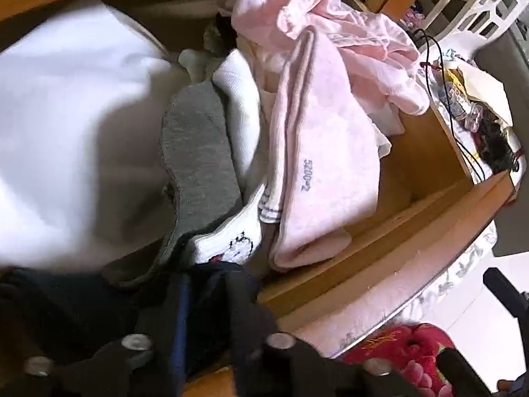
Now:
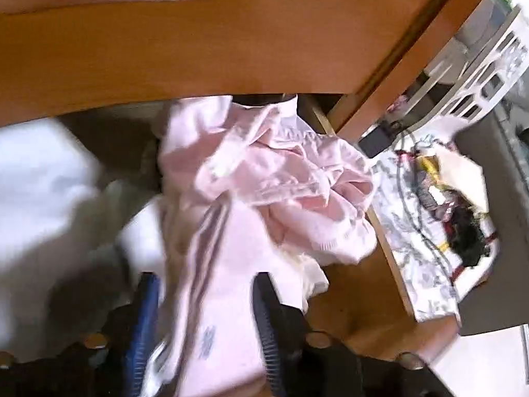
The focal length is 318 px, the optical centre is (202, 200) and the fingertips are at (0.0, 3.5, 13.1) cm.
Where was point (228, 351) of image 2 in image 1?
[324, 188]
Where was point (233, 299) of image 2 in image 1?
[324, 132]
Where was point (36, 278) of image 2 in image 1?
[121, 136]
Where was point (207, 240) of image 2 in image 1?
[297, 69]
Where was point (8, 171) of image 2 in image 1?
[76, 51]
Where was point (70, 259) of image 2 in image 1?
[154, 118]
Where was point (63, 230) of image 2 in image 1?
[142, 94]
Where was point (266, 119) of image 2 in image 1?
out of view
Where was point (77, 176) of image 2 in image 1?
[146, 52]
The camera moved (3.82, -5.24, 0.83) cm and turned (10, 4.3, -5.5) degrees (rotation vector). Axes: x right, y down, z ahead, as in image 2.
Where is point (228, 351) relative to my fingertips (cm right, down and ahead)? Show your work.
Same point in image 1: (324, 188)
Lens distortion: too large to triangulate
Depth: about 15.4 cm
Right of the camera: about 1.4 cm
Down from the camera: about 8.0 cm
From the fingertips = (right, down, depth) - fingertips = (1.4, 8.0, 15.4) - (0.0, 3.5, 13.1) = (1.4, 4.5, 2.3) cm
If I closed now, would that point be between the fingertips? no
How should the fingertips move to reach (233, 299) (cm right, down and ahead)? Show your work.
Same point in image 1: (324, 132)
Lens distortion: small
Corrected for the turn = (324, 132) rotated by (-10, -4.3, 5.5) degrees = (298, 200)
Shift in y = 200 - 299 = -99 px
Pixels from centre = 200 - 200 = 0 px
Depth = (focal length * move down - pixels from centre * move ahead) / shift = (318 * (-5.24) - 0 * 0.83) / (-99) = (-1666.32 - 0) / (-99) = -1666.32 / (-99) = 16.8 cm
Right of the camera: about 1.7 cm
Down from the camera: about 5.5 cm
From the fingertips = (right, down, depth) - fingertips = (1.7, 5.5, 16.8) - (0.0, 3.5, 13.1) = (1.7, 2.0, 3.7) cm
If I closed now, would that point be between the fingertips? no
